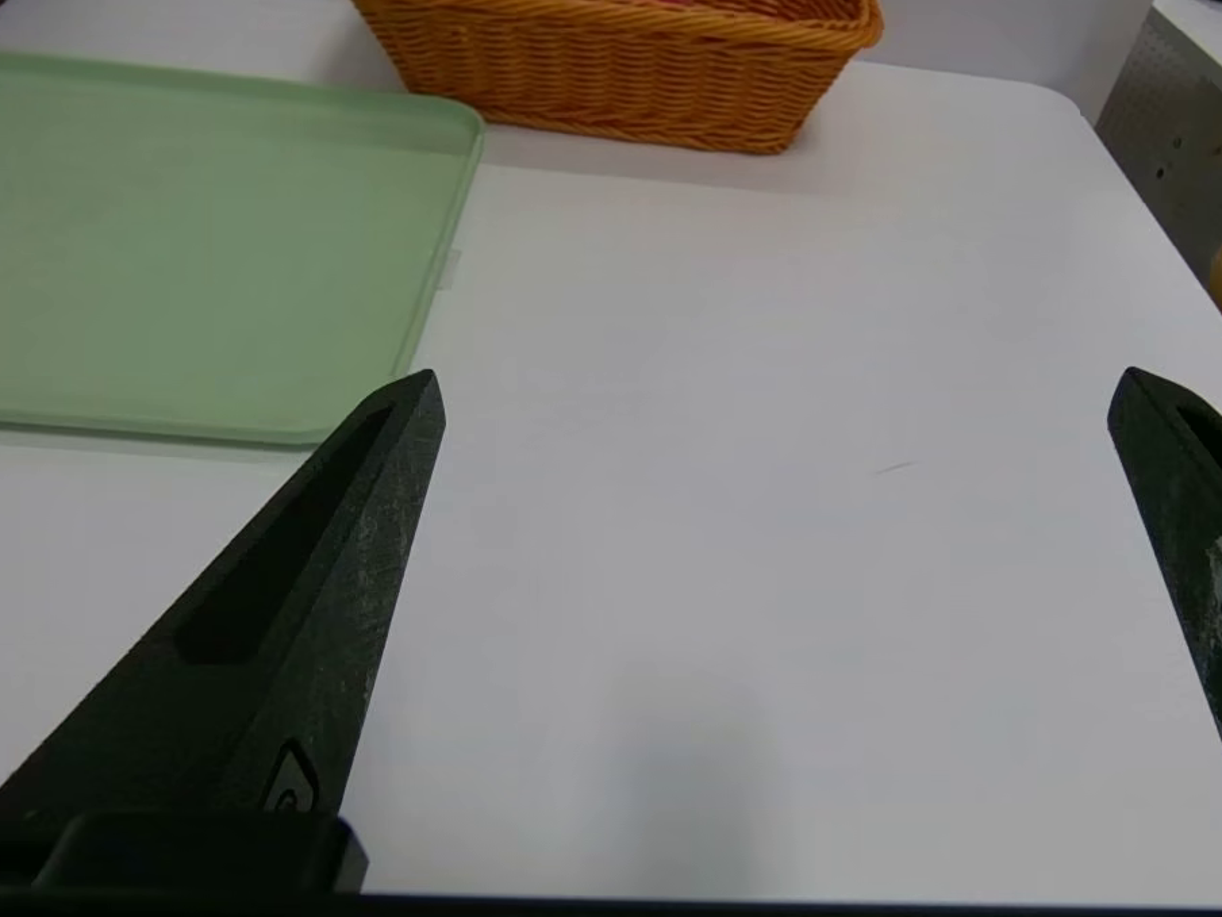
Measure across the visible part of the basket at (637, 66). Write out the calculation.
True size ≈ 25.9 cm
Edge pixels: (383, 49), (865, 49)
Size in the image = 865 - 383 = 482 px
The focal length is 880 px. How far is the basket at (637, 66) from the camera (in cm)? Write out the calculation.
Distance = focal length × true size / size in the image = 880 × 25.9 / 482 = 47.3 cm
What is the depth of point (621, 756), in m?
0.256
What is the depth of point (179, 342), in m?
0.349
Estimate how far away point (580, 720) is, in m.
0.263
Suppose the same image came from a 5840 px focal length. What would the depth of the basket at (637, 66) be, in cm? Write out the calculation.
Distance = focal length × true size / size in the image = 5840 × 25.9 / 482 = 313.8 cm
